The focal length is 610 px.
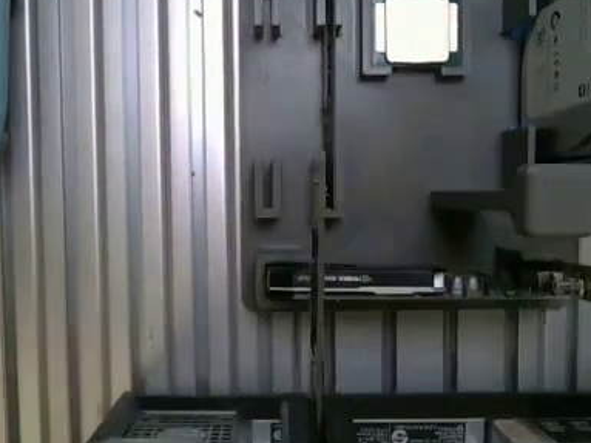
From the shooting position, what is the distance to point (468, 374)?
0.39 meters

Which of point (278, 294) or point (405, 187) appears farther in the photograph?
point (405, 187)

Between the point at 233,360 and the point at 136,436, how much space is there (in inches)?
3.05

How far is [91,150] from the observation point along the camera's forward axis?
1.226 feet

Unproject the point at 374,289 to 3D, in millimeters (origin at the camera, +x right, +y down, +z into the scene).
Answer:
(39, 34, 305)

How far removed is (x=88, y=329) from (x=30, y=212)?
0.08 metres

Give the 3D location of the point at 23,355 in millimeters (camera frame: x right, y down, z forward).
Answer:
(-171, 85, 373)

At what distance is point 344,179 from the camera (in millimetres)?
374

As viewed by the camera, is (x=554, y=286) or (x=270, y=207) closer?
(x=554, y=286)

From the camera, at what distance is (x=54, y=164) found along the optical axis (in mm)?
372

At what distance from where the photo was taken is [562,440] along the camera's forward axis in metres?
0.34

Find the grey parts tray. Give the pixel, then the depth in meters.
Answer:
[286, 88], 0.370 meters

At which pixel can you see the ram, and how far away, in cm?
[329,87], 36.9 cm

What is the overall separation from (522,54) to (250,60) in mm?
166

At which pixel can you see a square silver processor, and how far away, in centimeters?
(418, 27), 36.1 centimeters

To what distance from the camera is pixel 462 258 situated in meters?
0.38

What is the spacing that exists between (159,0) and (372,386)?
10.98 inches

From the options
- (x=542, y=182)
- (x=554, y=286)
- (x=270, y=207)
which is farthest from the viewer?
(x=270, y=207)

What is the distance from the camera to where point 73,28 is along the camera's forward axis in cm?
37.3

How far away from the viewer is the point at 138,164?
378 mm
